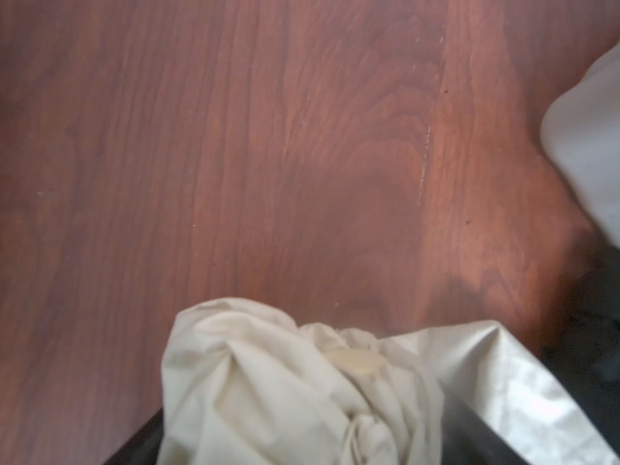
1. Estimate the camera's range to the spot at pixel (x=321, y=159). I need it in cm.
11 cm
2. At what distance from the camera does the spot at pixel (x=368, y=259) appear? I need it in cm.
11 cm
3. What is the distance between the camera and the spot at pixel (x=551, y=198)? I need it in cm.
13 cm
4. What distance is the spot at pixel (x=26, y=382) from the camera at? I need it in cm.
9 cm
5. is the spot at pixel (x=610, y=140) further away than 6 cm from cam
yes
